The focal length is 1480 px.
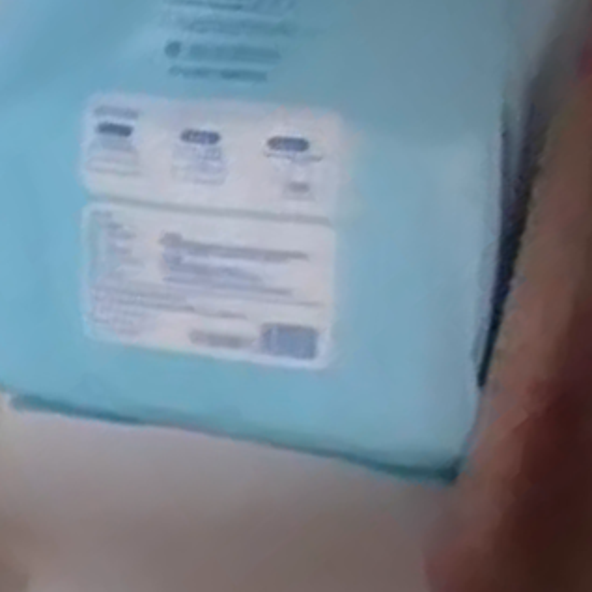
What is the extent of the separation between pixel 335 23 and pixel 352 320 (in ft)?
0.32

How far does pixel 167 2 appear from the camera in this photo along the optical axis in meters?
0.50

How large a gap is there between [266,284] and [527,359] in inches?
3.44

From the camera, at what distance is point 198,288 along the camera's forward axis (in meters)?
0.50

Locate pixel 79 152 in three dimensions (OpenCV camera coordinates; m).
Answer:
(-0.074, -0.049, 0.501)

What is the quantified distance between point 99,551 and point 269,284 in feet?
0.78

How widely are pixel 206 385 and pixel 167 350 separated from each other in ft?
0.06

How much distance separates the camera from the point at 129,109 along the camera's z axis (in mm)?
492

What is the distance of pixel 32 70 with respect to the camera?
1.648ft

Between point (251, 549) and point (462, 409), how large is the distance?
0.18 m

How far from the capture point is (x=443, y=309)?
1.599 ft

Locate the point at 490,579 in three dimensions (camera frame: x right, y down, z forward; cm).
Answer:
(6.4, 9.5, 51.6)

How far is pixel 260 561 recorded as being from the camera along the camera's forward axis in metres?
0.65

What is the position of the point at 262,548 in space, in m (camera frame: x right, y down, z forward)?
(-0.015, 0.107, 0.644)

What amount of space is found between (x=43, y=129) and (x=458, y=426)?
171mm

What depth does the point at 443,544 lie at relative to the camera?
0.50m

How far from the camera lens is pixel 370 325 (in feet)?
1.63

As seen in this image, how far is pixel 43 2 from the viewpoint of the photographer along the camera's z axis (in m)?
0.51
